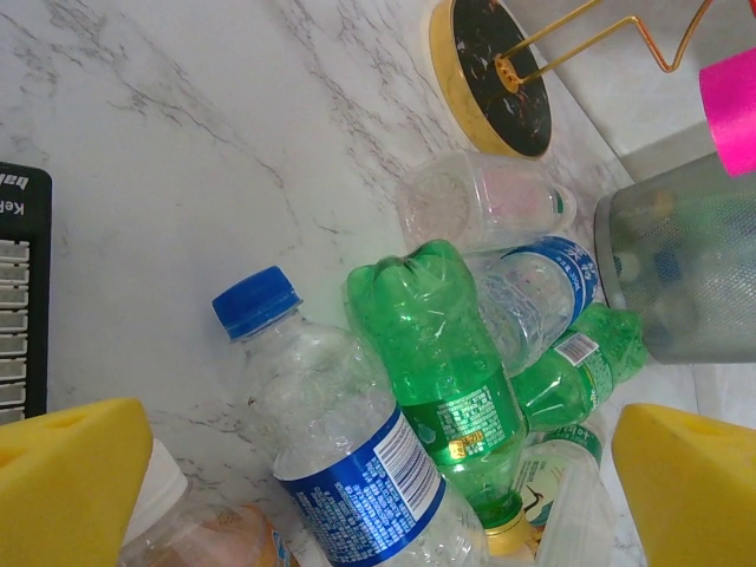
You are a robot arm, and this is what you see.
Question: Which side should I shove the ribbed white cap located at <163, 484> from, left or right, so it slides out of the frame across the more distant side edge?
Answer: left

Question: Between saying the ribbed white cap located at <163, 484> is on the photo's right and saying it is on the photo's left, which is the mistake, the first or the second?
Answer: the first

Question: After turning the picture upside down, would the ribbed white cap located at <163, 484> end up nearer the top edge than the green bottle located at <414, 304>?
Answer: yes

